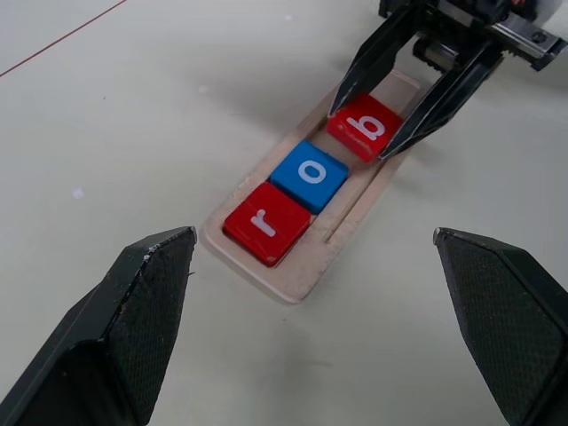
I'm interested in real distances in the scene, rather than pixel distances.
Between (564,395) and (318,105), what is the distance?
180 millimetres

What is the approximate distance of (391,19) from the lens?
0.618 ft

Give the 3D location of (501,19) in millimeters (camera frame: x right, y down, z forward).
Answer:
(96, -86, 151)

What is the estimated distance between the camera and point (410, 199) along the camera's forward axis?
0.18 metres

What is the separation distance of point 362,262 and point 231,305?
0.06 metres

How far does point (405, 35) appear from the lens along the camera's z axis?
192 mm

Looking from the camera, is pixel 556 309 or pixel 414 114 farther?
pixel 414 114

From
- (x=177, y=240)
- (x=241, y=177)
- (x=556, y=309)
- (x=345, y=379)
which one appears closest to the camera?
(x=556, y=309)

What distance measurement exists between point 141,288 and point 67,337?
0.01 meters

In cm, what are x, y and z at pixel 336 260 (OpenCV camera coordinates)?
(2.5, 2.2, 16.5)

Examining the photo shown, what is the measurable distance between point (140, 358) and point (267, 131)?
0.15m

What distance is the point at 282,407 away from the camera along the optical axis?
13.4 cm

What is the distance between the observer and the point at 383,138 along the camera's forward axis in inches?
6.78

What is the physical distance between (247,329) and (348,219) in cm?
7.0

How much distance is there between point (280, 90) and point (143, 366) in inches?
7.16

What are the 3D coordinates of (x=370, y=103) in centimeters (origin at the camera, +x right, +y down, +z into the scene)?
(4.6, -5.9, 18.3)

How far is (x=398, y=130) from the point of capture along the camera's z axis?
0.558 feet

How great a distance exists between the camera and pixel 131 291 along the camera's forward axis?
2.53 inches

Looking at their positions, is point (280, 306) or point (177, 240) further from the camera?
point (280, 306)

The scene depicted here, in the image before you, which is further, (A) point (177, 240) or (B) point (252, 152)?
(B) point (252, 152)

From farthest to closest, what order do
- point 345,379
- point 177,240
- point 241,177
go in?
point 241,177 → point 345,379 → point 177,240

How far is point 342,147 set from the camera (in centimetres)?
19.3

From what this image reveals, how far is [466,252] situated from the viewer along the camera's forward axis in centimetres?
8.6
